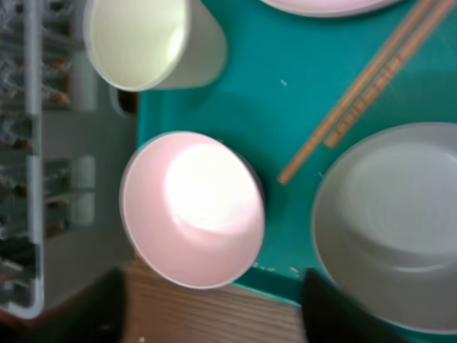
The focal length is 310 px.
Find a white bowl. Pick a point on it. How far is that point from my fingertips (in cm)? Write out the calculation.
Where the fingertips would meet: pixel (211, 283), depth ≈ 9.5 cm
White bowl: pixel (192, 206), depth ≈ 27.9 cm
Ahead = object depth - fingertip depth = 27.9 - 9.5 = 18.4 cm
Right of the fingertips ≈ -1.8 cm
Down from the fingertips ≈ -0.2 cm
Distance = sqrt(ahead^2 + right^2 + down^2) = sqrt(18.4^2 + (-1.8)^2 + (-0.2)^2) = 18.5 cm
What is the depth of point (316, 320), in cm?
8.0
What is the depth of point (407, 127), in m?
0.178
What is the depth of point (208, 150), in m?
0.262
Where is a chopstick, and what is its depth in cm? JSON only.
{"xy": [398, 61], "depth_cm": 20.2}
